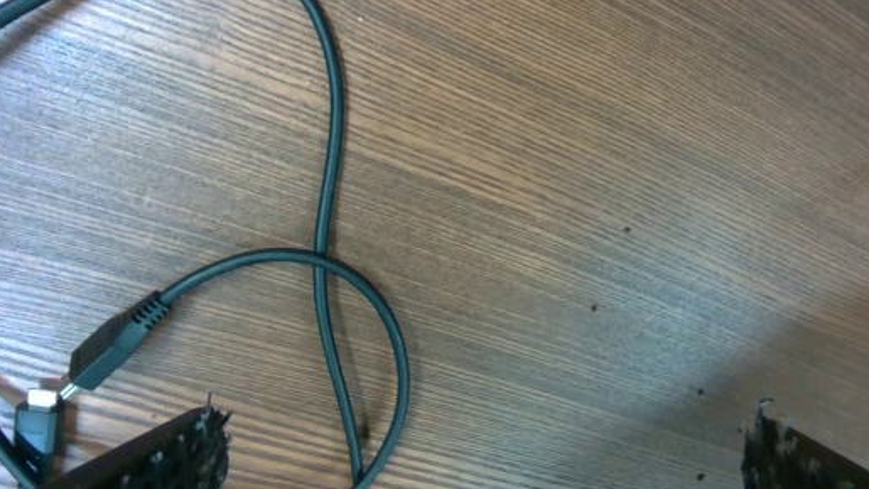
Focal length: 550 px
- Along the gripper's forward direction, how far do the fingertips have left to the plug at pixel (112, 343)? Answer in a sentence.
- The plug at pixel (112, 343) is 3.9 inches ahead.
- is the plug at pixel (112, 343) on the gripper's right side
(yes/no)
- no
